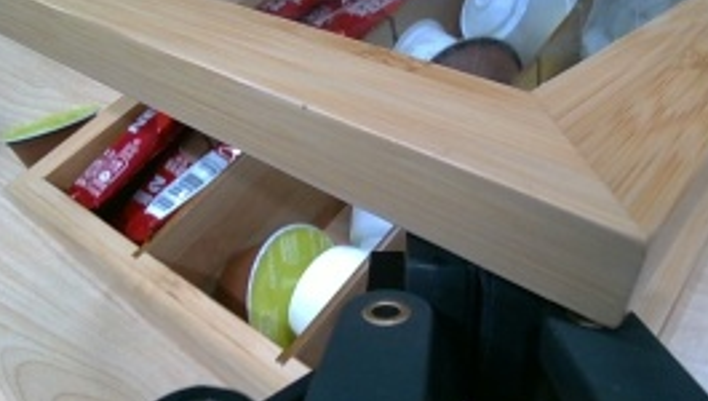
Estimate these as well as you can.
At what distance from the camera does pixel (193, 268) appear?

21.1 cm.

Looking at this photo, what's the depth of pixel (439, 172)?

7.1 cm.

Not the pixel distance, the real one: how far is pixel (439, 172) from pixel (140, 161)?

18.7 cm.

